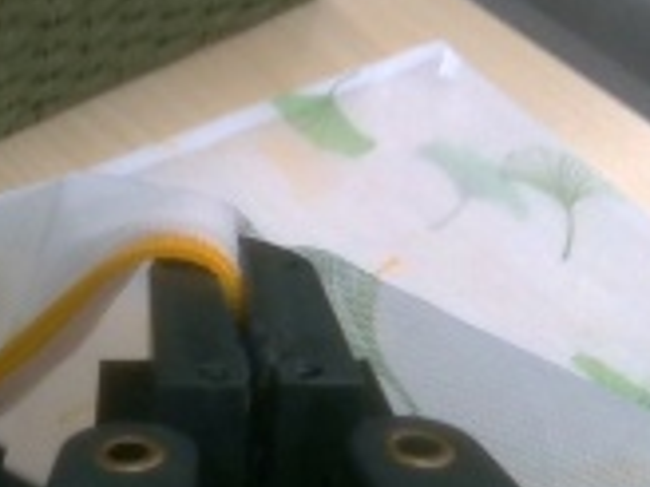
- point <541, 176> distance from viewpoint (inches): 17
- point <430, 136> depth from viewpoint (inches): 16
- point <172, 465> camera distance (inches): 3
